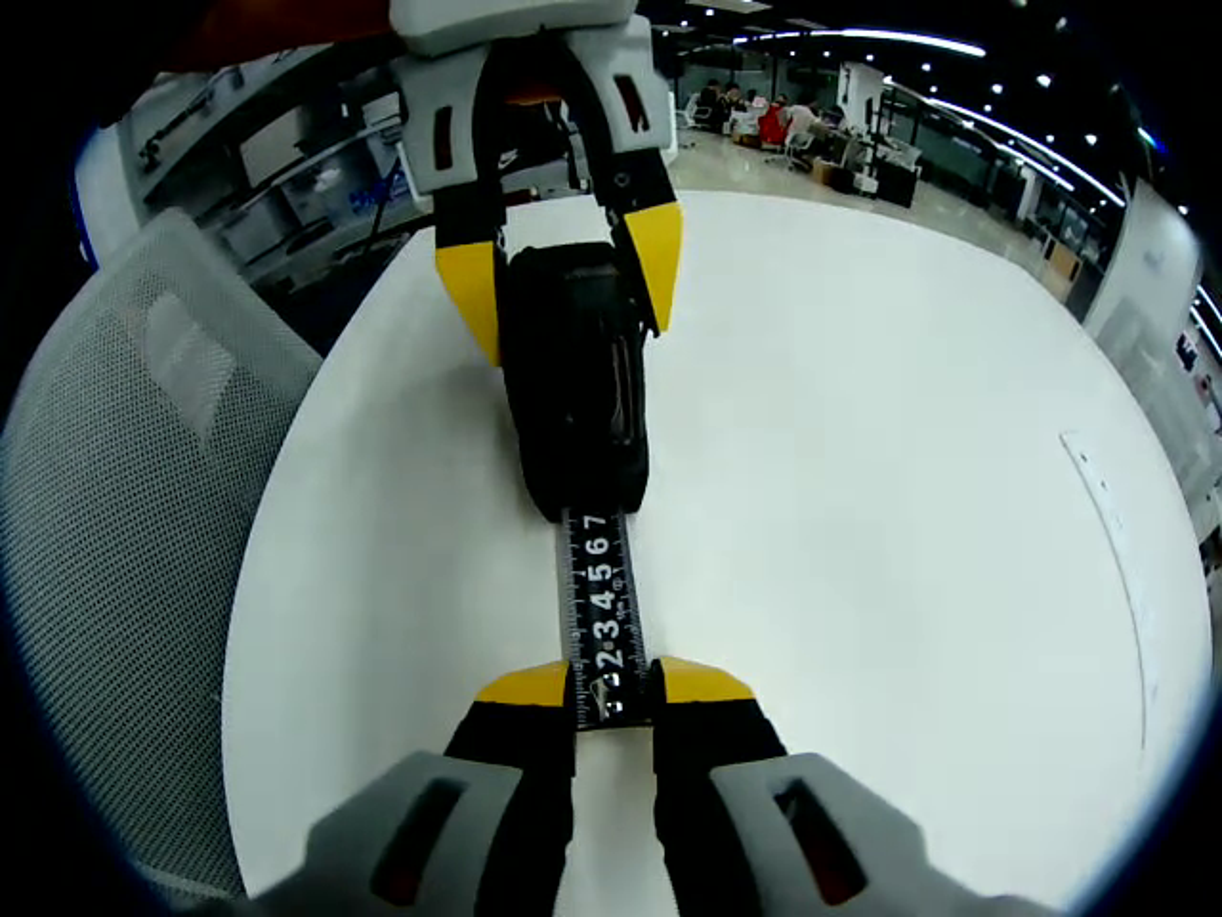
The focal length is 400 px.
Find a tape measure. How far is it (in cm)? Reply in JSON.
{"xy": [608, 660], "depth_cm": 11.1}
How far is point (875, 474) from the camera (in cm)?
16.6
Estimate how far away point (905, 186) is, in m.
2.66
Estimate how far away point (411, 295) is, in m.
0.29
